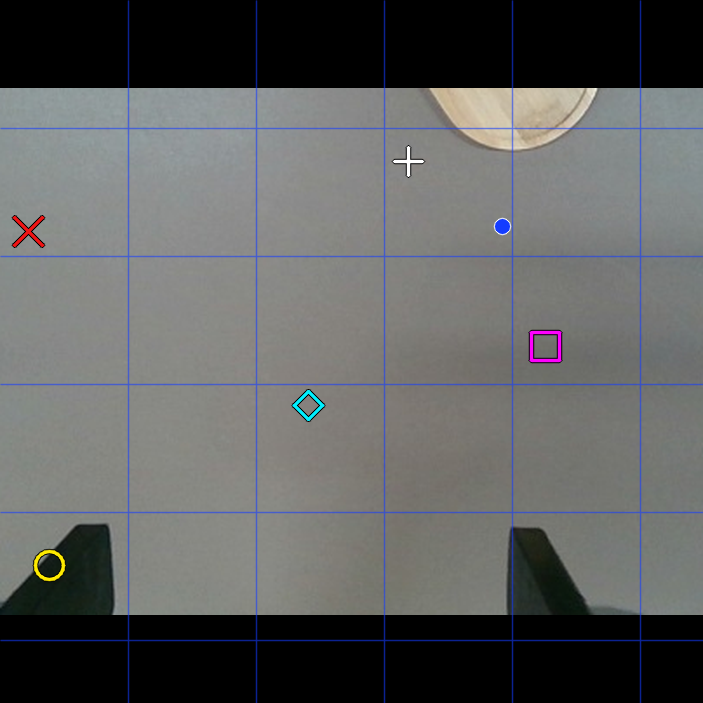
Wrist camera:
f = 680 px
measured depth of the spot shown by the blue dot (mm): 575
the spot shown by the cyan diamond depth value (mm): 621
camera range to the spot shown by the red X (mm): 581
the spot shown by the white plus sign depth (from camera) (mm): 562
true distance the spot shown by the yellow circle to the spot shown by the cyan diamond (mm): 489
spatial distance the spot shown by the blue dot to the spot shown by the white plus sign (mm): 98
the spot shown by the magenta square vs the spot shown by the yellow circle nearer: spot shown by the yellow circle
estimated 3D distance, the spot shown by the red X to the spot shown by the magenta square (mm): 467
